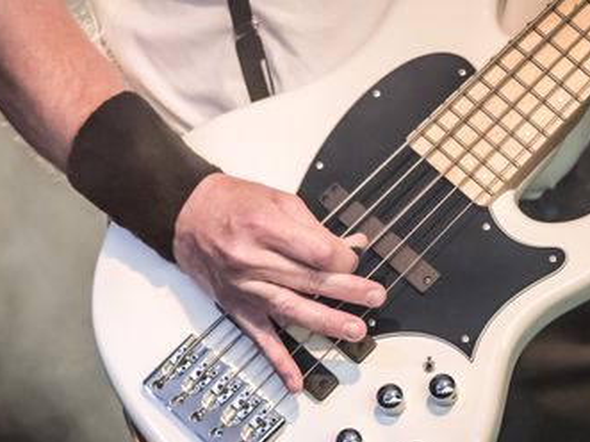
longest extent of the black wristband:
129 millimeters.
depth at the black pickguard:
1164 millimeters.
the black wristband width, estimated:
84 millimeters.
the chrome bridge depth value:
1141 millimeters.
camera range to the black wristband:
1162 millimeters.
